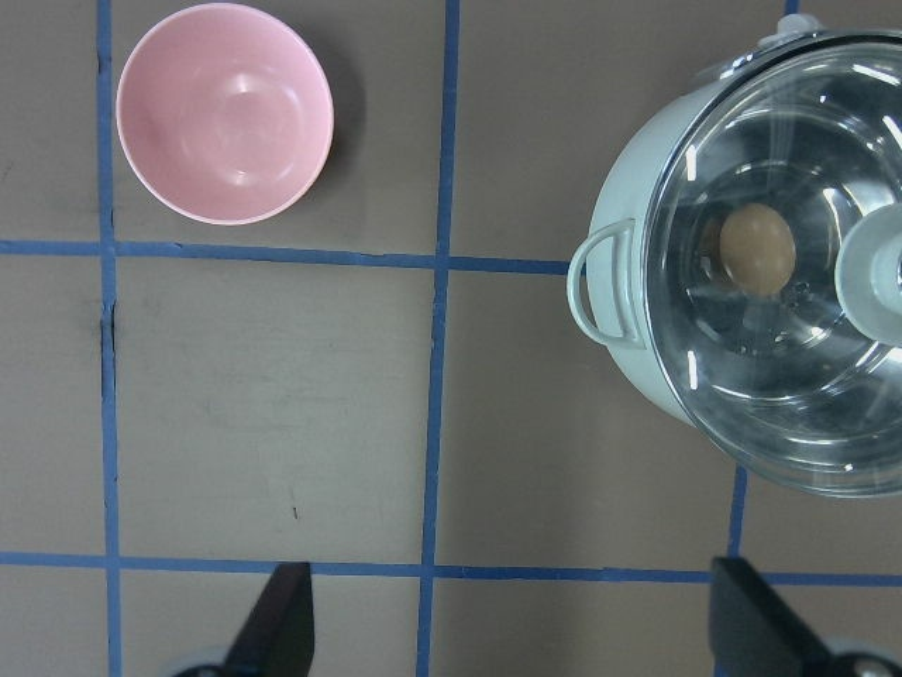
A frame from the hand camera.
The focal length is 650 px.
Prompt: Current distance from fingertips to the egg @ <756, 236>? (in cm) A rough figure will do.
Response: Roughly 33cm

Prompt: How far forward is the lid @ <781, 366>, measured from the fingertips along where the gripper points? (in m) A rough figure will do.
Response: Roughly 0.28m

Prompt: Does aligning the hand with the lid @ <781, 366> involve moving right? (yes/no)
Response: Yes

